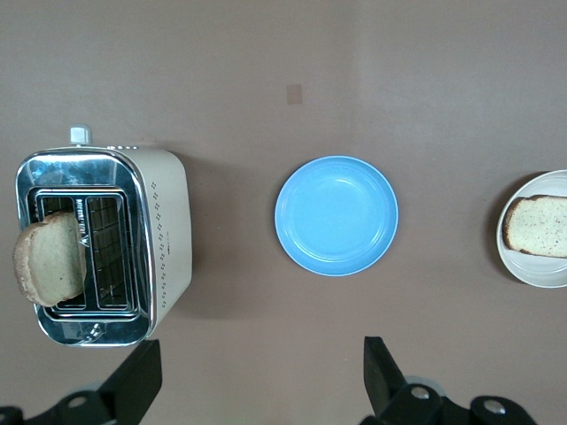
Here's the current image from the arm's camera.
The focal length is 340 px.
To grasp the cream-and-chrome toaster @ [103, 245], the jaws have to slide left.
Along the gripper's pointing direction, the cream-and-chrome toaster @ [103, 245] lies ahead of the fingertips by 25.8 centimeters.
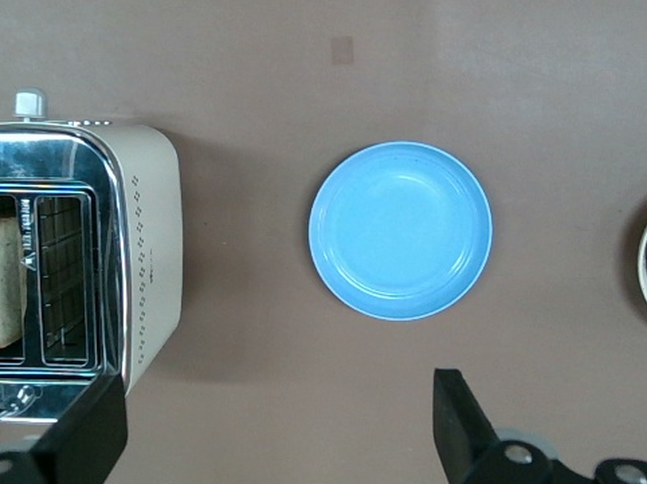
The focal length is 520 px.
To grasp the blue plate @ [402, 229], the jaws have to slide right.
Along the gripper's pointing direction, the blue plate lies ahead of the fingertips by 41.5 centimeters.
